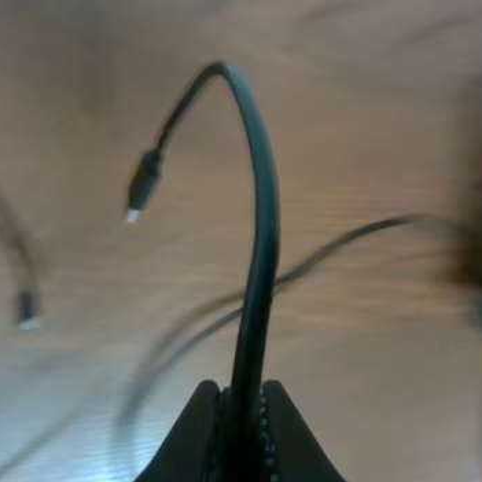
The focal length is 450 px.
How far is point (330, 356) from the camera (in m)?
0.364
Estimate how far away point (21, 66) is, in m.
0.297
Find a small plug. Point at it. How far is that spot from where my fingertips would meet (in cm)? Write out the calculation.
Where the fingertips would meet: at (236, 405), depth ≈ 9.5 cm
Small plug: at (147, 176), depth ≈ 32.2 cm
Forward = object depth - fingertip depth = 32.2 - 9.5 = 22.7 cm
Right of the fingertips ≈ -6.6 cm
Down from the fingertips ≈ -8.5 cm
Total distance = sqrt(forward^2 + right^2 + down^2) = sqrt(22.7^2 + (-6.6)^2 + (-8.5)^2) = 25.1 cm
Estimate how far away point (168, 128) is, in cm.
32.7
